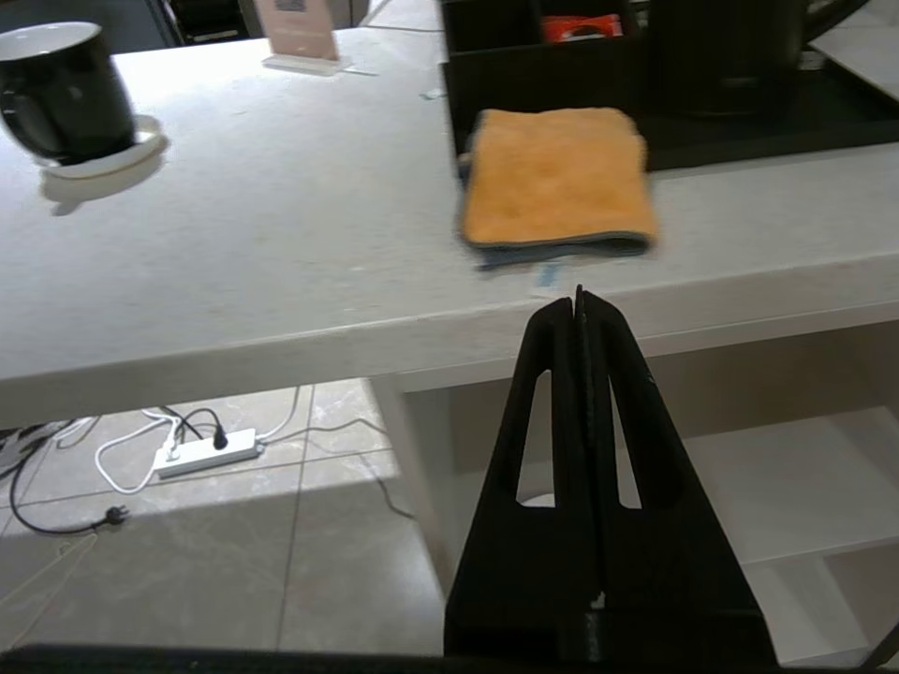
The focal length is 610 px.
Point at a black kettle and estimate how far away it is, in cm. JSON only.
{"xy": [725, 43], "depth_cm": 45.8}
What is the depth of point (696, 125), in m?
0.488
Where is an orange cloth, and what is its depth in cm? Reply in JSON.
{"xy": [558, 190], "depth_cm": 39.8}
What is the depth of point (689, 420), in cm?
74.2
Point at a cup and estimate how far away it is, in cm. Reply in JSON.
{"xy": [42, 64], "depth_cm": 43.2}
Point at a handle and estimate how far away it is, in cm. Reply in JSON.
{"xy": [13, 95], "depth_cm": 43.4}
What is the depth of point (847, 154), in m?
0.445
